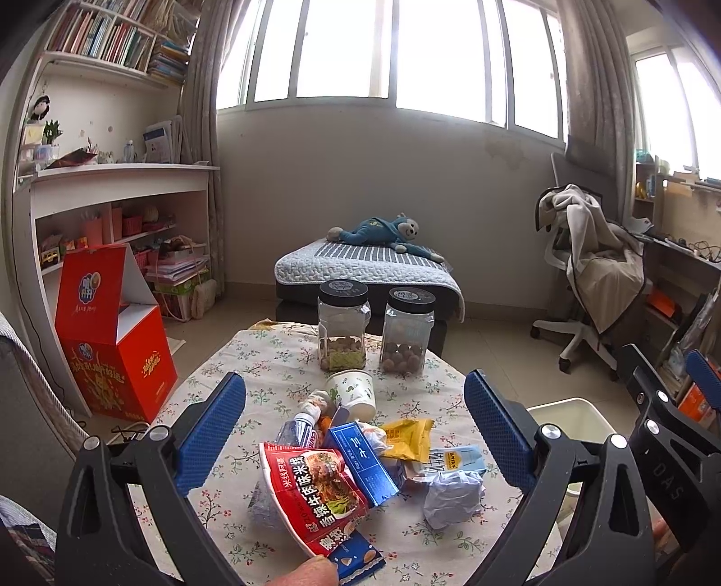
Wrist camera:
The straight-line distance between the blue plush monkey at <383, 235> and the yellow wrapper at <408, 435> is 86 centimeters.
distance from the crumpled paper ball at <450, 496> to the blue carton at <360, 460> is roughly 11 centimeters
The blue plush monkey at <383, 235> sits 108 centimeters from the camera.
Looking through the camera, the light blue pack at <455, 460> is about 31 centimeters away.
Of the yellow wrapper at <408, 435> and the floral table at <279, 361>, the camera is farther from the floral table.
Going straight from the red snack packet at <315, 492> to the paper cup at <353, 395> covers 20 centimeters.
